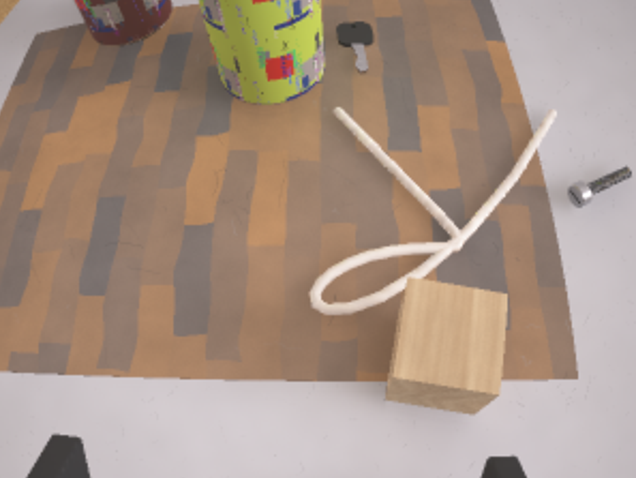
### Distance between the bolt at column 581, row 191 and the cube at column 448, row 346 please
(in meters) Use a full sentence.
The bolt at column 581, row 191 and the cube at column 448, row 346 are 0.149 metres apart.

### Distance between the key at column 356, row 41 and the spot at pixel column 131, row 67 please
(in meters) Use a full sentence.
The key at column 356, row 41 and the spot at pixel column 131, row 67 are 0.173 metres apart.

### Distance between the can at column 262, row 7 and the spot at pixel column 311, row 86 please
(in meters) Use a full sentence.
The can at column 262, row 7 and the spot at pixel column 311, row 86 are 0.083 metres apart.

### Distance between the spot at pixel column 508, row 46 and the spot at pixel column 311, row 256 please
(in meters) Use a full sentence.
The spot at pixel column 508, row 46 and the spot at pixel column 311, row 256 are 0.237 metres apart.

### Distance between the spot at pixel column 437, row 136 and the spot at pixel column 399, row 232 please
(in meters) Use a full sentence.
The spot at pixel column 437, row 136 and the spot at pixel column 399, row 232 are 0.078 metres apart.

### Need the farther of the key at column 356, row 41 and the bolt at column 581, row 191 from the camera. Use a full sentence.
Of the key at column 356, row 41 and the bolt at column 581, row 191, the one farther from the camera is the key.

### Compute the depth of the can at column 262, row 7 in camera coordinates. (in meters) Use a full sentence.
The camera is separated from the can at column 262, row 7 by 0.281 metres.

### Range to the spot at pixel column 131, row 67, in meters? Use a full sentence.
The range from the camera to the spot at pixel column 131, row 67 is 0.390 metres.

